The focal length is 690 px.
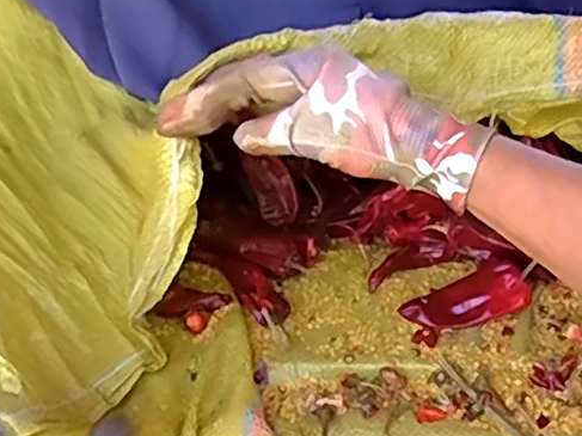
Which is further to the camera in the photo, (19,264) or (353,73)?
(19,264)

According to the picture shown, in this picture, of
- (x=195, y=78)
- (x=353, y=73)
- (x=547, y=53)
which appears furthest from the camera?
(x=547, y=53)

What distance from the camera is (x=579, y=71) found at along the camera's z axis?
0.455 metres

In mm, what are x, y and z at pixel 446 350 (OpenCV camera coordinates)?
(107, 92, 462)

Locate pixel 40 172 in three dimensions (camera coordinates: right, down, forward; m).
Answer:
(-0.195, -0.033, 0.610)

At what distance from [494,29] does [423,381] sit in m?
0.239

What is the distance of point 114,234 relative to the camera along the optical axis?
1.777ft

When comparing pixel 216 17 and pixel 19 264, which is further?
pixel 216 17

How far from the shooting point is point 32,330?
1.595 feet

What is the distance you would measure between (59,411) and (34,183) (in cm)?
21.3

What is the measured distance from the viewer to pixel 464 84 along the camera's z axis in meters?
0.458

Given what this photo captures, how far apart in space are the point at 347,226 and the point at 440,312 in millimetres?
128

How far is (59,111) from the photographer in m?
0.643

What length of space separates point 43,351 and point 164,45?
271mm

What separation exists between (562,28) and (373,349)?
0.254 meters

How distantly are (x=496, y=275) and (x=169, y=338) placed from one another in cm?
24.2

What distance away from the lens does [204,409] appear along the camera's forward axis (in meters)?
0.450

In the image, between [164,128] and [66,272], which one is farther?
[66,272]

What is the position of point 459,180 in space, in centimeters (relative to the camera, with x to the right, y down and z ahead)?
(8.9, -2.0, 35.8)

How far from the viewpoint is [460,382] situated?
17.14 inches

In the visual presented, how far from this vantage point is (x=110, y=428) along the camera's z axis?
1.192ft

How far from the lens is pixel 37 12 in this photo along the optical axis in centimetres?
66.9

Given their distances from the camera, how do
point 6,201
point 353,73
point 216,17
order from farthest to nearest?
point 216,17, point 6,201, point 353,73
